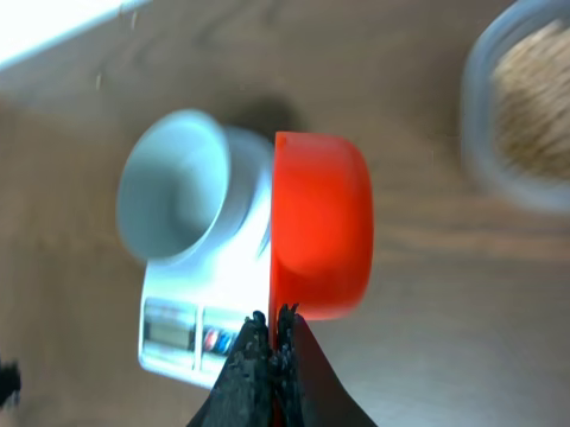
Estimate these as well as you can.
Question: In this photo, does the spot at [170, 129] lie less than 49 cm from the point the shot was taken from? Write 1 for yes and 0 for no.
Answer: 1

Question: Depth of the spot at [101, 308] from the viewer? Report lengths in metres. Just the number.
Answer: 0.426

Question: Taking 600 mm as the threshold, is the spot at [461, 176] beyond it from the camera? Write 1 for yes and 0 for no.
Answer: 0

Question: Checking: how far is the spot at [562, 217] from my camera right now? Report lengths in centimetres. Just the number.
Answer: 24.2

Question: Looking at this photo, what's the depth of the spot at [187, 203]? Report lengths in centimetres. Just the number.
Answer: 34.1

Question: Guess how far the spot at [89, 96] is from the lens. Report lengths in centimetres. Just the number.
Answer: 53.4

